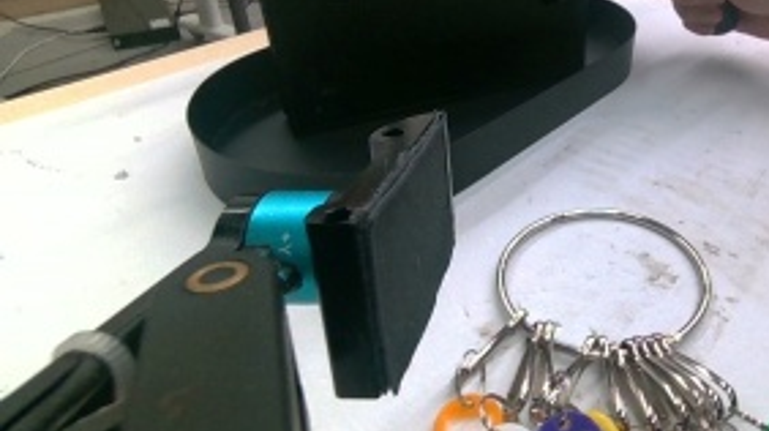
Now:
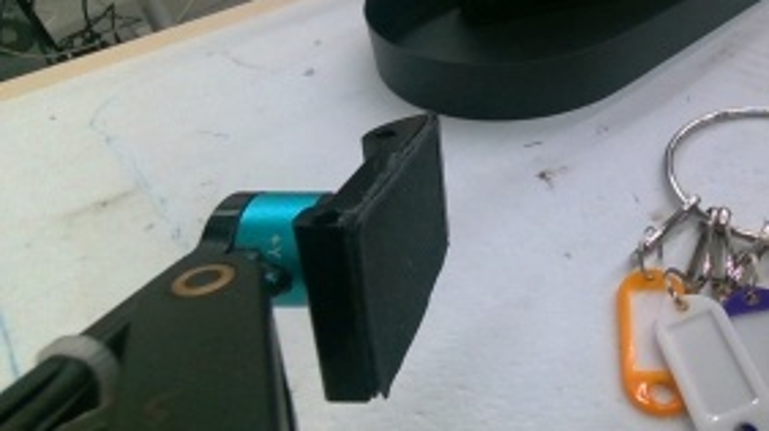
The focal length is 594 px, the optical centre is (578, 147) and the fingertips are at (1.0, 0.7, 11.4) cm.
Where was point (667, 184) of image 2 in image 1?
[499, 295]
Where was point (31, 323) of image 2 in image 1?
out of view
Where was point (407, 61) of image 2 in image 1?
[228, 170]
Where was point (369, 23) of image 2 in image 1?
[191, 126]
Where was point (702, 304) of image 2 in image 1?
out of view
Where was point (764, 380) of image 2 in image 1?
out of view
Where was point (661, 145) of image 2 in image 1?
[497, 252]
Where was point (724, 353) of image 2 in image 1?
out of view
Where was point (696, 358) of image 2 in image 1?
out of view
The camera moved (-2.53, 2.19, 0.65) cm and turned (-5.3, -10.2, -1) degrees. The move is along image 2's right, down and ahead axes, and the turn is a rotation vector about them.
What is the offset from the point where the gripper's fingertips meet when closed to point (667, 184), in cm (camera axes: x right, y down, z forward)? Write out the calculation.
Match in image 1: (499, 295)
Lens distortion: small
With the camera's turn undone = (499, 295) rotated by (5.3, 10.2, 1) degrees = (604, 236)
Disparity in x = 604 − 667 = -63 px
Pixels from centre = 604 − 578 = 26 px
Depth = (focal length × move right − pixels from centre × move ahead) ÷ disparity = (594 × (-2.53) − 26 × 0.65) ÷ (-63) = (-1502.82 − 16.9) ÷ (-63) = -1519.72 ÷ (-63) = 24.1 cm
Right of the camera = (x − centre x) × depth ÷ focal length = (667 − 578) × 24.1 ÷ 594 = 3.6 cm
Down from the camera = (y − centre y) × depth ÷ focal length = (184 − 147) × 24.1 ÷ 594 = 1.5 cm
From the fingertips = (right, down, depth) − fingertips = (3.6, 1.5, 24.1) − (1.0, 0.7, 11.4) = (2.6, 0.8, 12.7) cm
Is that point where the fingertips would close? no
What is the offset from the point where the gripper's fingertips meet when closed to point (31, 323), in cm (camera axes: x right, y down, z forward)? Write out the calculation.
Match in image 1: out of view, so can't triangulate
Estimated depth ≈ 19.3 cm
Right of the camera ≈ -18.0 cm
Down from the camera ≈ 5.8 cm
From the fingertips = (right, down, depth) − fingertips = (-18.0, 5.8, 19.3) − (1.0, 0.7, 11.4) = (-19.0, 5.1, 7.9) cm
Is that point where the fingertips would close? no
